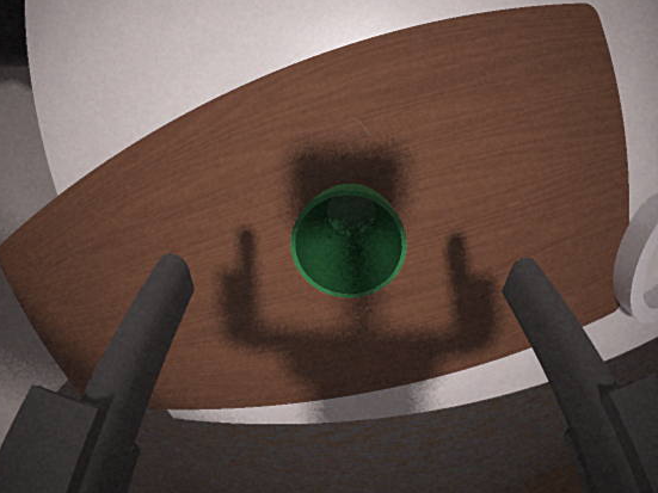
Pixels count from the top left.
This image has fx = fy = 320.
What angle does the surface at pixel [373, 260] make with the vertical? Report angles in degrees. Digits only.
9
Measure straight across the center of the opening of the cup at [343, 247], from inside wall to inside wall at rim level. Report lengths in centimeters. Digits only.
4.5
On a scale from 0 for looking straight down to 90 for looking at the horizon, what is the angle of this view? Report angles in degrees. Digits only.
23
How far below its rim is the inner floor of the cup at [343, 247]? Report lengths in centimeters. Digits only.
5.1
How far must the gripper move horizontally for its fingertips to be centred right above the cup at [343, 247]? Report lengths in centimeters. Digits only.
0.8
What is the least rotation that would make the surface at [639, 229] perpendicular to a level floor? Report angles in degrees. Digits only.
0
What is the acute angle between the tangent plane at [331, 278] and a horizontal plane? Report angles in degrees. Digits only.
85
